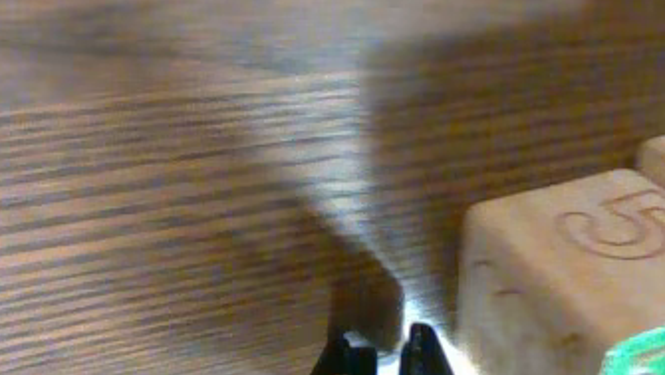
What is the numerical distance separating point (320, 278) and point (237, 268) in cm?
1.2

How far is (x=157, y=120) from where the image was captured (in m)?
0.072

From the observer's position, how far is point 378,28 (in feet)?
0.248

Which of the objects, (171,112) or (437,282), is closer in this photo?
(171,112)

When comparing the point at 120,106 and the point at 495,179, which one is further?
the point at 495,179

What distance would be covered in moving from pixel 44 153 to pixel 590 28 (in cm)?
7.0

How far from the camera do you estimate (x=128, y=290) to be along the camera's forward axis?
0.267 feet

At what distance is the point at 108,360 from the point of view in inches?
3.36

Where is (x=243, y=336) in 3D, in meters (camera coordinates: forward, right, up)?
(0.091, -0.012, -0.020)

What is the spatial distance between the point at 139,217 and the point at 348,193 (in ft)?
0.086

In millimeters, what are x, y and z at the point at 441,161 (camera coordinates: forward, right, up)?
(88, 15, 4)

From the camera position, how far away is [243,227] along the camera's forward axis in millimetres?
83

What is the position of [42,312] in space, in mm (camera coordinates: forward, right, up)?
(79, -34, -15)

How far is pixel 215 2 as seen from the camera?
0.068m

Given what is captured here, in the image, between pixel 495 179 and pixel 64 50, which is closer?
pixel 64 50

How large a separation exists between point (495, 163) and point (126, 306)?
0.053 m

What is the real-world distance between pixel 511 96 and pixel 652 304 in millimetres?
32

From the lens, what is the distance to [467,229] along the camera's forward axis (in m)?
0.093

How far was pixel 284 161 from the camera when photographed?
80 millimetres

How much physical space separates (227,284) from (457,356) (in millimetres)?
42

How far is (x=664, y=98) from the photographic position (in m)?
0.096
